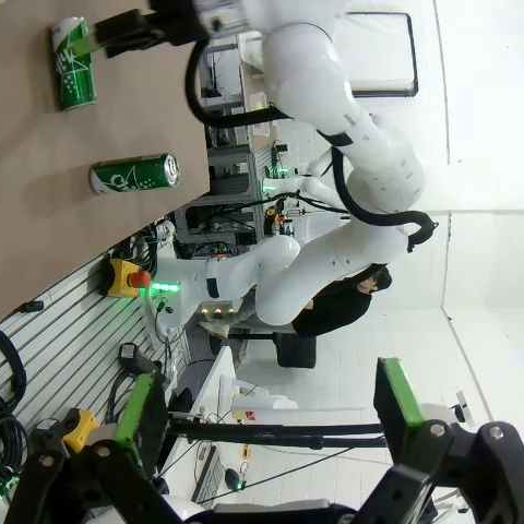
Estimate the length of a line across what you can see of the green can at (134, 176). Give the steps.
True size ~ 4.9 cm
Edge pixels: (132, 157), (136, 190)
Size in the image = sqrt((136 - 132)**2 + (190 - 157)**2) = 33 px
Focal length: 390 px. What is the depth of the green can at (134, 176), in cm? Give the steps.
Distance = focal length * true size / size in the image = 390 * 4.9 / 33 = 57.9 cm
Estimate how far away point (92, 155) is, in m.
0.572
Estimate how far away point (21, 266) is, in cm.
42.5
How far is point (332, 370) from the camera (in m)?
3.769
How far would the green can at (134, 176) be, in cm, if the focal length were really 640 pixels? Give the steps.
Distance = focal length * true size / size in the image = 640 * 4.9 / 33 = 95.0 cm
